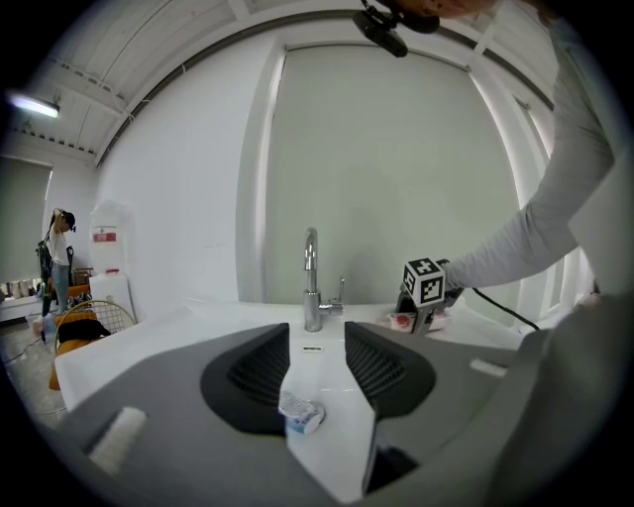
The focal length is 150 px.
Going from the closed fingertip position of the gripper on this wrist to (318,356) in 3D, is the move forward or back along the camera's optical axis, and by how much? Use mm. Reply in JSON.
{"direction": "forward", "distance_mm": 200}

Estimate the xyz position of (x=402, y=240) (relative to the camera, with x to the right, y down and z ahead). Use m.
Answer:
(0.323, -0.040, 0.541)

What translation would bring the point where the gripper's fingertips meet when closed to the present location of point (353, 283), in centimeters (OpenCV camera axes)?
(11.9, 7.6, 45.0)

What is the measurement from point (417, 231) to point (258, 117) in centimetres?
84.6

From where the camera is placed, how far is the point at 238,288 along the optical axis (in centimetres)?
44.9

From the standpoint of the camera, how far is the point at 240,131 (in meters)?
0.439

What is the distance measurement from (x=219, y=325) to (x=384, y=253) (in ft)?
2.014

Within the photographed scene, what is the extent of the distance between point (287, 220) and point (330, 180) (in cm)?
23.6

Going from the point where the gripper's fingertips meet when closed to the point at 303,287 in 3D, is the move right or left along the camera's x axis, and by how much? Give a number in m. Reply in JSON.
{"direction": "left", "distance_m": 0.074}

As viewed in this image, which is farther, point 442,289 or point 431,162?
point 431,162

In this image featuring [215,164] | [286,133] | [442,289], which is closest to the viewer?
[442,289]

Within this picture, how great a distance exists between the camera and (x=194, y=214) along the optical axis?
0.463 m

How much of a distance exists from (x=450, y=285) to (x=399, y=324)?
14.9 centimetres

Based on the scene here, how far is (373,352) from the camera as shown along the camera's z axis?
0.078 metres

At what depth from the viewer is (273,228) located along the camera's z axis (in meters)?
0.594

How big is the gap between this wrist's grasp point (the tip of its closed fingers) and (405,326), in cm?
31.2

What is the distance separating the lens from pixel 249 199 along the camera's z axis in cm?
51.9

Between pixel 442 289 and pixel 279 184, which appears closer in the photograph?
pixel 442 289

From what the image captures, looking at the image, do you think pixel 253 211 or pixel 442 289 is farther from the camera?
pixel 253 211

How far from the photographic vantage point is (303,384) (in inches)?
11.22

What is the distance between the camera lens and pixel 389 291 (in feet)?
1.787

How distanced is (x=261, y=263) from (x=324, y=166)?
0.484 m

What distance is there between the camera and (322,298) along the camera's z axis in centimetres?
56.9

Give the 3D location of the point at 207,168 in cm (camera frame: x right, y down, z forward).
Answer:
(-43.8, -31.8, 45.5)

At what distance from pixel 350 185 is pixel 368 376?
1.967 ft

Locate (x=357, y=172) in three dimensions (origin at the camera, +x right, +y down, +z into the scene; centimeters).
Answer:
(15.0, -31.7, 55.9)

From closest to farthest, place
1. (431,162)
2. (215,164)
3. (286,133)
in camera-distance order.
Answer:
(215,164) → (431,162) → (286,133)
